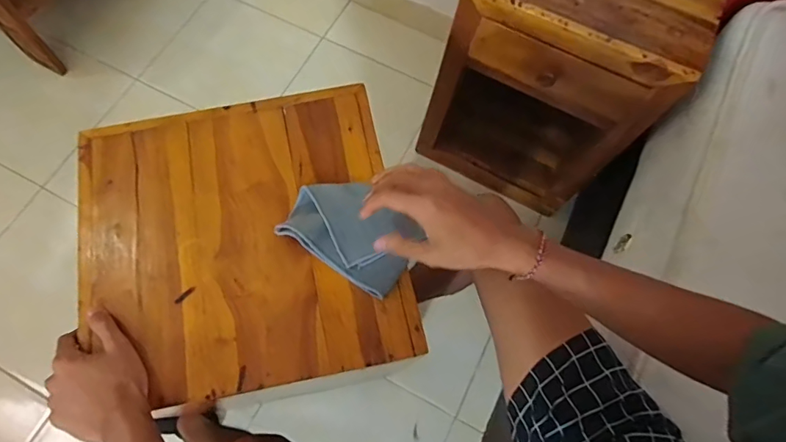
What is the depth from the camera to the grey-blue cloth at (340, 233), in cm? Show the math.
Edges: (298, 192), (407, 264)
Actual size across the line of sight: about 15.1 cm
Apparent size = sqrt((407 - 298)^2 + (264 - 192)^2) = 131 px
Focal length: about 460 px
Distance = focal length * actual size / apparent size = 460 * 15.1 / 131 = 53.0 cm
